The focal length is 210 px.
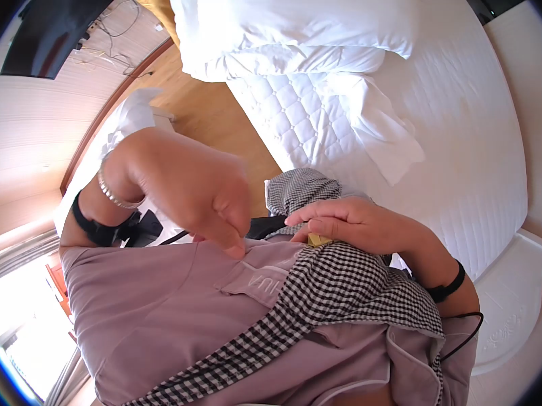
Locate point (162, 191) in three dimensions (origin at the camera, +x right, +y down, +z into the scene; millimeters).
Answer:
(-74, -7, 128)

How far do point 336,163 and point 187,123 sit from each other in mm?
1140

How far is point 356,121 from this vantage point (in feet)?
2.077

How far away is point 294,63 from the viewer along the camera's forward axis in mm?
464

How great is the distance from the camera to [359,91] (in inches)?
21.91

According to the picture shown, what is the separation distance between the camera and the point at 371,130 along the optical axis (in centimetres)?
61.9

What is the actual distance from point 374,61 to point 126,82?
178.8cm

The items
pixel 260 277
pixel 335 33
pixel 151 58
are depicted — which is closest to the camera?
pixel 260 277

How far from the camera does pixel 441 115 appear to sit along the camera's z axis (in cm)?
58.3

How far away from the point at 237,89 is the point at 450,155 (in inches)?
35.55

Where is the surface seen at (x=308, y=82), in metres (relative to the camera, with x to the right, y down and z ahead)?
(0.122, -0.403, 0.602)

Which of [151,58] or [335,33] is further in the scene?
[151,58]

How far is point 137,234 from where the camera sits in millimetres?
206

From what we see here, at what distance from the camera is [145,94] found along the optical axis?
2.843ft

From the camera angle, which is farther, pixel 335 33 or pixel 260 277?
pixel 335 33

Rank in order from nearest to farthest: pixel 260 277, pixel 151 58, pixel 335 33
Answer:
1. pixel 260 277
2. pixel 335 33
3. pixel 151 58

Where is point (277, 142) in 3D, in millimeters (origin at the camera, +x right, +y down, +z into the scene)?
(22, -207, 684)

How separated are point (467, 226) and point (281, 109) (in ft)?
3.444

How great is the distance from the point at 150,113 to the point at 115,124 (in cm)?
20.3

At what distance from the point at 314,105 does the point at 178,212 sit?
0.639 meters

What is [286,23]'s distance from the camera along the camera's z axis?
329 mm

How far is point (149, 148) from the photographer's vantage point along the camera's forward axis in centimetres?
12.3
